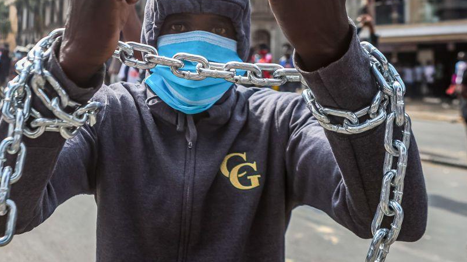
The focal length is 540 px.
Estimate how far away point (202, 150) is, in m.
1.004
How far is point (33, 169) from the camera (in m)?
0.763
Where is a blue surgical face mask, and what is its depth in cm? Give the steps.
Pixel: (186, 87)
Endpoints: (167, 104), (218, 35)
Apparent size = √((218 - 167)² + (104 - 35)²) = 86 px
Physical size ≈ 16.5 cm
Distance from the camera = focal length × physical size / apparent size = 540 × 16.5 / 86 = 103.6 cm
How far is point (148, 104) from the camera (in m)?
1.047
